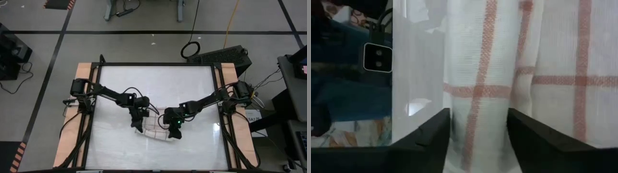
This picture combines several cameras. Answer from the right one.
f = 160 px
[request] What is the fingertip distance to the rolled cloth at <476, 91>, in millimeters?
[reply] roughly 21 mm
